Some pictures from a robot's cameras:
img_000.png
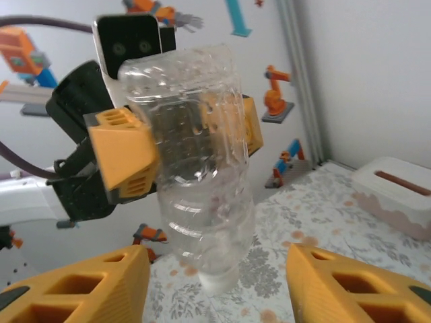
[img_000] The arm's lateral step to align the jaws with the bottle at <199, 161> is 0.01m left.
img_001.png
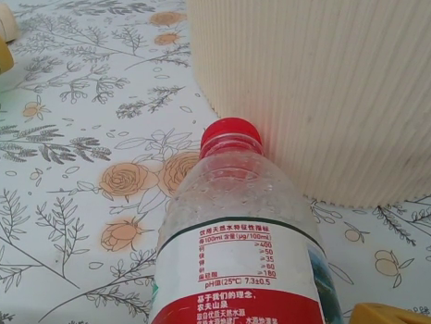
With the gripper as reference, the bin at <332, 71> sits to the right.
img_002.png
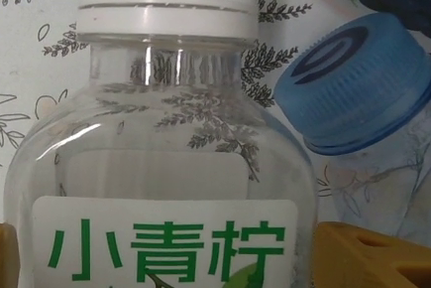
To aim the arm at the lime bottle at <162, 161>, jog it 0.00m left and 0.03m up.
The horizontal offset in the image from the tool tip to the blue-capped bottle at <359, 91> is 0.04m right.
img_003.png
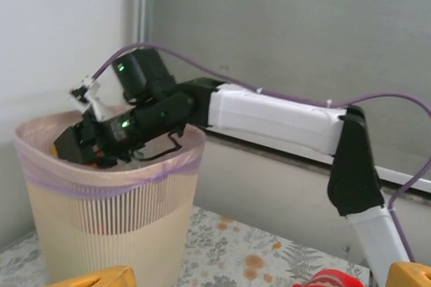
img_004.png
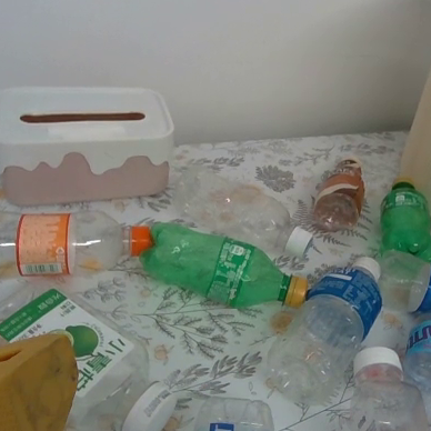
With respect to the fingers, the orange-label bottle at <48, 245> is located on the left.
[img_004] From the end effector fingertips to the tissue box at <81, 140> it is 0.43m.
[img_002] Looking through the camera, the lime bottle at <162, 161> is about 0.07m away.
